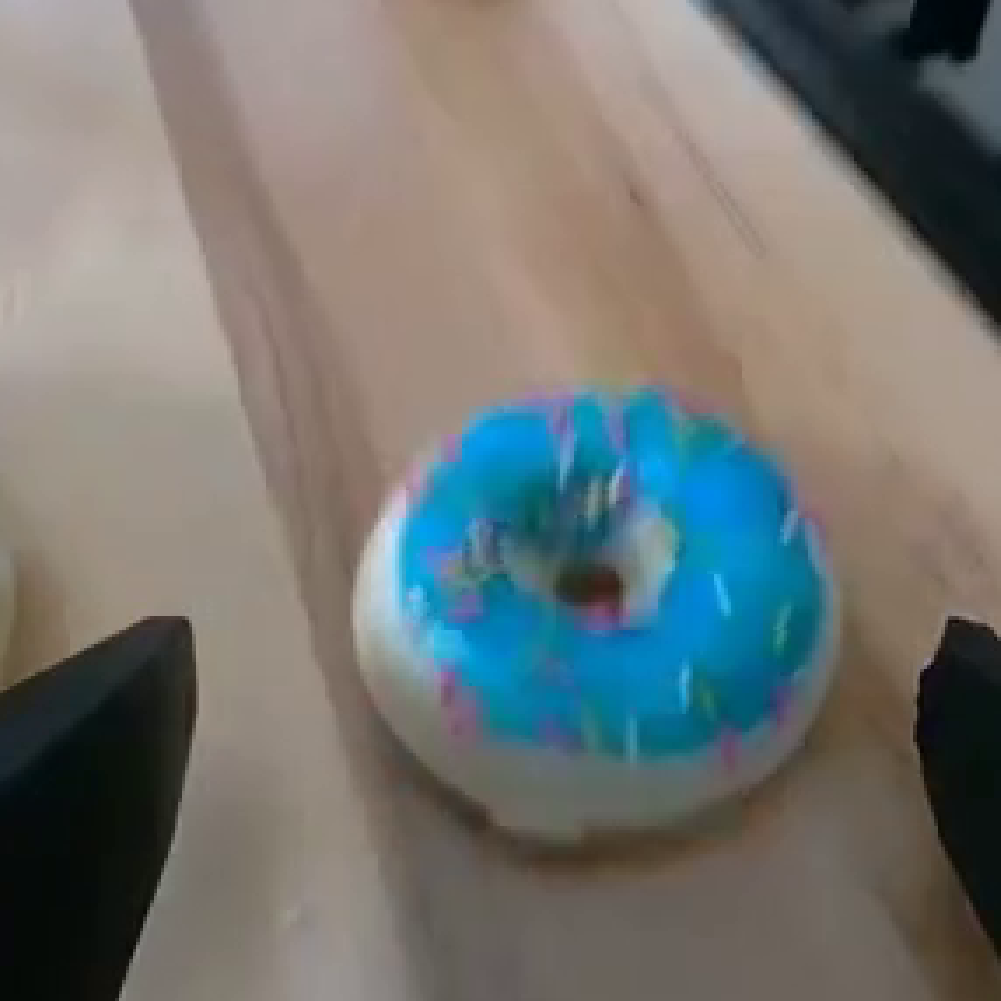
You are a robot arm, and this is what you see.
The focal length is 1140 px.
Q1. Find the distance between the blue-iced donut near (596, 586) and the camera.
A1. about 11.4 centimeters

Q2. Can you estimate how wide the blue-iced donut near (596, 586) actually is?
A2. about 4.6 centimeters

